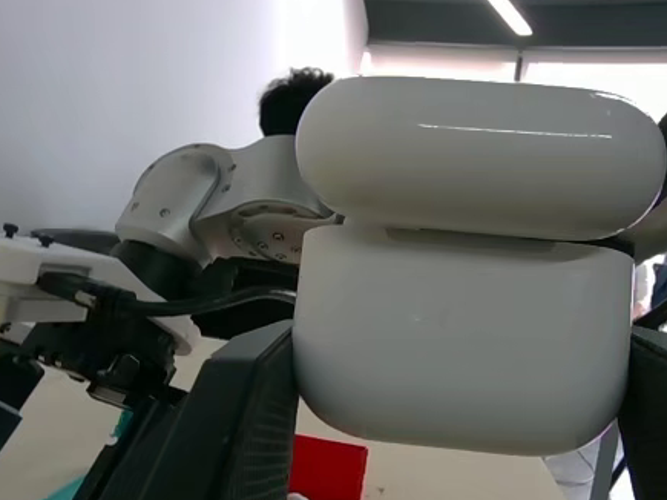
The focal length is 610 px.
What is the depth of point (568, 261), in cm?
8.7
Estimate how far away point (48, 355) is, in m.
0.250
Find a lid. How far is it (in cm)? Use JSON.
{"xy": [480, 154], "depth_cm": 7.8}
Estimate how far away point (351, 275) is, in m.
0.088
